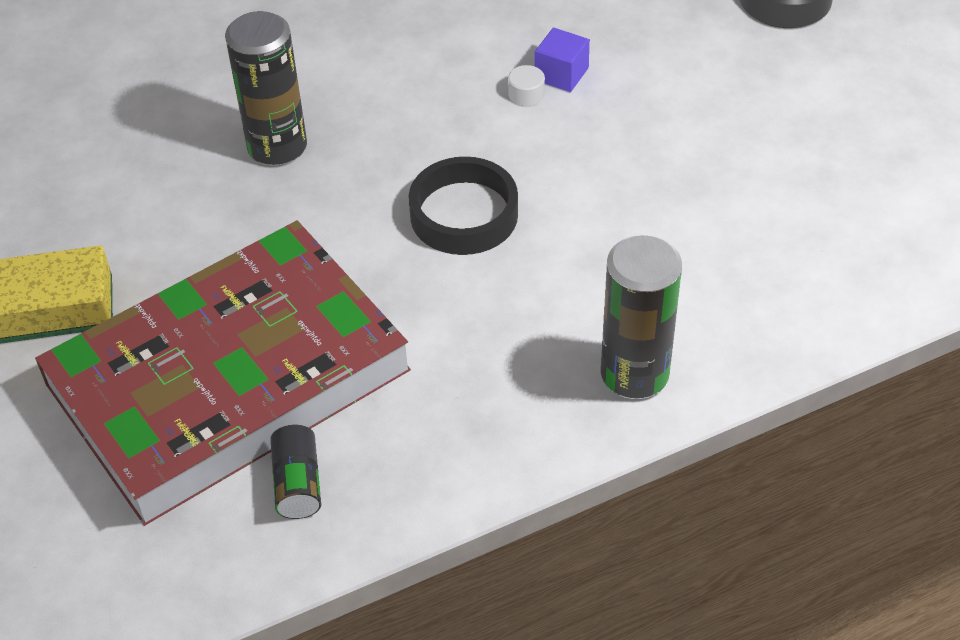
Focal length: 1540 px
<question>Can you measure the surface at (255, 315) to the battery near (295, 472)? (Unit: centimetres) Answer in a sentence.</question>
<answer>The real-world distance between the surface at (255, 315) and the battery near (295, 472) is approximately 15.0 centimeters.</answer>
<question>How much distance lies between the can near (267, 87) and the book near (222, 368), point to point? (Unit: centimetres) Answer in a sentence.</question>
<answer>The segment joining the can near (267, 87) and the book near (222, 368) has a length of 25.5 centimeters.</answer>
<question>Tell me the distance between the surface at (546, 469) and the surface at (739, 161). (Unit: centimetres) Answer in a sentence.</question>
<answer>The surface at (546, 469) and the surface at (739, 161) are 36.3 centimeters apart.</answer>
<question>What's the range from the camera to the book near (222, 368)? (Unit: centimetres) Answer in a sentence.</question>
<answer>The book near (222, 368) is at a depth of 115.6 centimeters.</answer>
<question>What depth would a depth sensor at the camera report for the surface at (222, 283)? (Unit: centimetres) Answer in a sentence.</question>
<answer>In this image, the depth of the surface at (222, 283) is roughly 121.0 centimeters.</answer>
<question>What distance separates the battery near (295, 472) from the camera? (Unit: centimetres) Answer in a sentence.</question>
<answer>The z-distance from the camera to the battery near (295, 472) is 109.8 centimeters.</answer>
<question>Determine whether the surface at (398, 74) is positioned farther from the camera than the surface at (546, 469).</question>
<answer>yes</answer>
